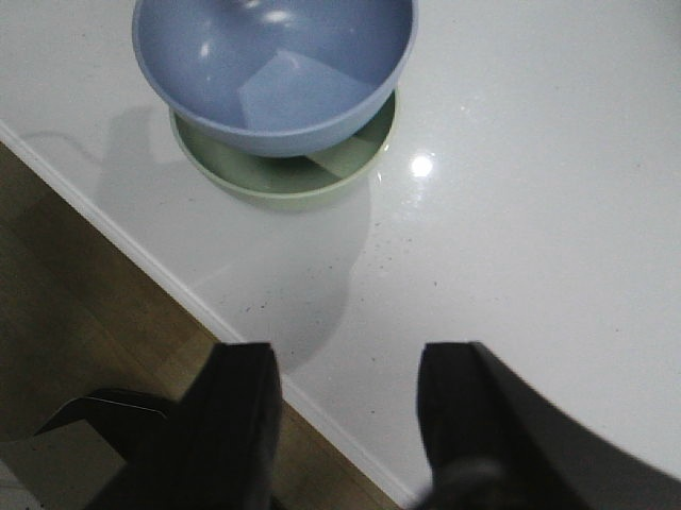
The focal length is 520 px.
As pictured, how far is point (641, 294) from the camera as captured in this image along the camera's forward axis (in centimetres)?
32.8

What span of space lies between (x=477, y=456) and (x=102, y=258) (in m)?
1.15

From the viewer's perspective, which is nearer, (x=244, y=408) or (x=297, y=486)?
(x=244, y=408)

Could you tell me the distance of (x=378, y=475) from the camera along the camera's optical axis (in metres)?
0.29

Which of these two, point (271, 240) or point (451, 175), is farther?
point (451, 175)

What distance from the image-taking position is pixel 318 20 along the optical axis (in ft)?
1.09

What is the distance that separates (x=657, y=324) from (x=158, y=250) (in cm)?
31.1

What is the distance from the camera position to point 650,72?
0.40 meters

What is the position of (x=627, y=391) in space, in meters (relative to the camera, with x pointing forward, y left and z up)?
(0.304, -0.167, -0.086)

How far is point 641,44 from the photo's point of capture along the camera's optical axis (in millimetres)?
413

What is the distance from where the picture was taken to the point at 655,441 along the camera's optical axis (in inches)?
11.57

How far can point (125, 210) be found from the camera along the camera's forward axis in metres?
0.34

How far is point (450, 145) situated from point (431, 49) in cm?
8.8

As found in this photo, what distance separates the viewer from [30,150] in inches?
14.16

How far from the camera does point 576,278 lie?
33.2cm

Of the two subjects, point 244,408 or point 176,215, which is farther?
point 176,215

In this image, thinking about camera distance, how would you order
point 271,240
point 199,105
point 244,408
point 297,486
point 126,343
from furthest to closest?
point 126,343
point 297,486
point 271,240
point 199,105
point 244,408

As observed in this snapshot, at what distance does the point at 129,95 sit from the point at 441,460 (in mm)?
363

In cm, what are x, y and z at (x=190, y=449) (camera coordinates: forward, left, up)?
(7.9, 2.2, -3.1)

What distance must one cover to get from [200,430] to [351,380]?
0.747ft

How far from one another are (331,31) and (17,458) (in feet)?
2.07

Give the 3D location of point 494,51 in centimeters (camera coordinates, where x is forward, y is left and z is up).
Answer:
(40.6, -12.1, 14.7)

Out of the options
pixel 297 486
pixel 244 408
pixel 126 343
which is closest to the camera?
pixel 244 408
